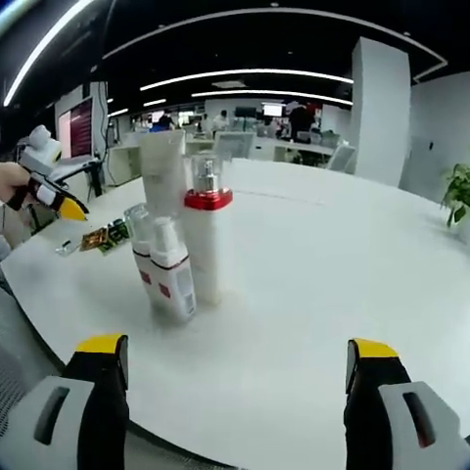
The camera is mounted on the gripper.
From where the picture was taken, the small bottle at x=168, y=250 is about 16.2 cm away.
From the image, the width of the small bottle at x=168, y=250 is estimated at 3.3 cm.
